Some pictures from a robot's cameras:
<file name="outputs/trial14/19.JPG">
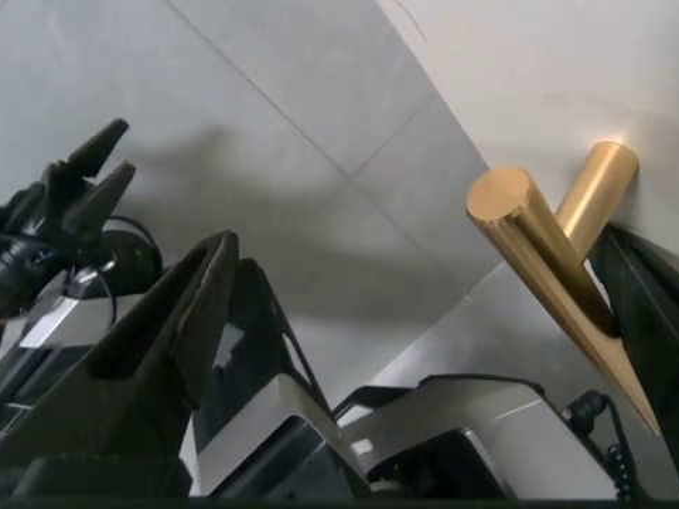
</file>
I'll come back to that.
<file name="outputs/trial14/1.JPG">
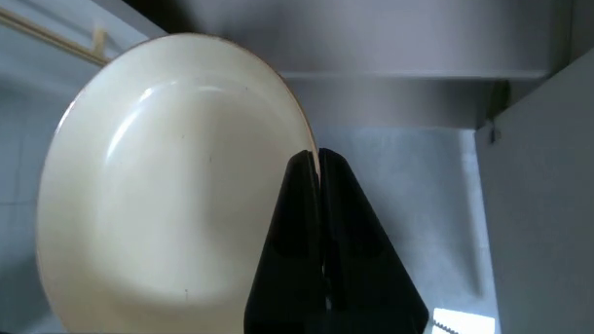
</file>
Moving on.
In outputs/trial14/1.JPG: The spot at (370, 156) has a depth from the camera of 82.3 cm.
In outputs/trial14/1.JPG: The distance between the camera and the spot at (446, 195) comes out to 78.1 cm.
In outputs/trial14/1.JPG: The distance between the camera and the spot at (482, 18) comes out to 34.0 cm.
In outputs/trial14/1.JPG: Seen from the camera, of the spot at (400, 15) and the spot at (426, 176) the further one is the spot at (426, 176).
